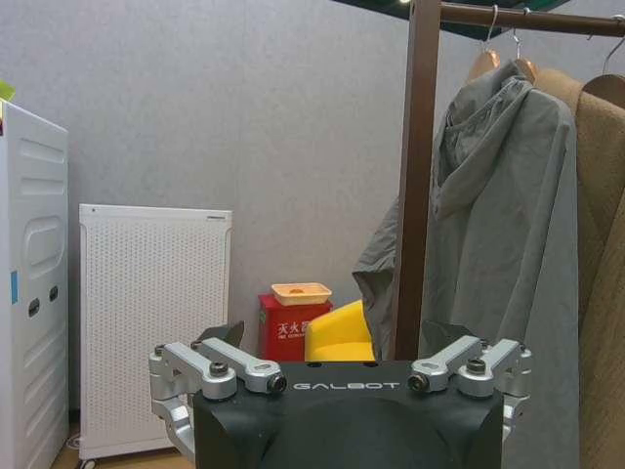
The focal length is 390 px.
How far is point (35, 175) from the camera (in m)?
1.27
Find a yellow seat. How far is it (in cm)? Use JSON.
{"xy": [337, 336], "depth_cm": 184.7}
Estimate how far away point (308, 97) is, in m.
2.02
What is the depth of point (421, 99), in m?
0.65
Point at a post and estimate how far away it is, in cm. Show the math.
Location: (426, 63)
Endpoints: (400, 178), (429, 180)
Size in the image = sqrt((429 - 400)^2 + (180 - 178)^2) = 29 px
Physical size ≈ 4.7 cm
Distance from the camera = focal length * physical size / size in the image = 390 * 4.7 / 29 = 63.2 cm
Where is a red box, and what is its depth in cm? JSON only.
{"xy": [283, 324], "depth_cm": 183.0}
